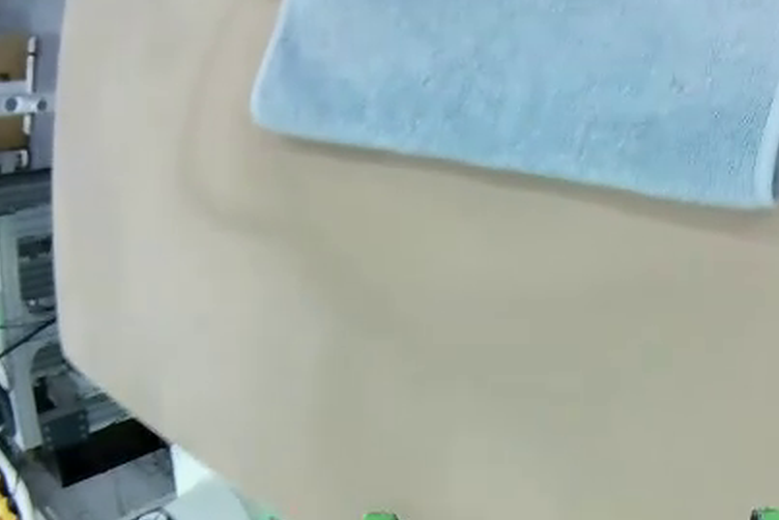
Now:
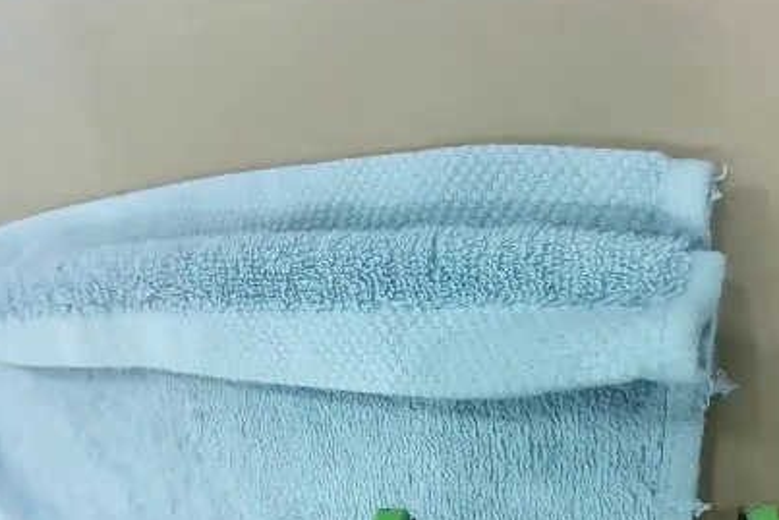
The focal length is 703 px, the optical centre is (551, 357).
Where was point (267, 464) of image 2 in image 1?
[566, 11]
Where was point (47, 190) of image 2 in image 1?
out of view
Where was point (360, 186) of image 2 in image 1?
out of view
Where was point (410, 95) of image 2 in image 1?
out of view
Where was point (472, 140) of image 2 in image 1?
out of view
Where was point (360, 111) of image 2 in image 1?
out of view
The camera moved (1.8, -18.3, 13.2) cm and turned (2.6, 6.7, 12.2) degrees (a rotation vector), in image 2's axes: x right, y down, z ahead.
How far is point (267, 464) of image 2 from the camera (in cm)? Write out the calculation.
Match in image 1: (566, 11)
Lens distortion: too large to triangulate
Depth ≈ 19.3 cm
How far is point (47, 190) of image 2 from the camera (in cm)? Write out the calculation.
Match in image 1: out of view, so can't triangulate
Depth ≈ 21.0 cm
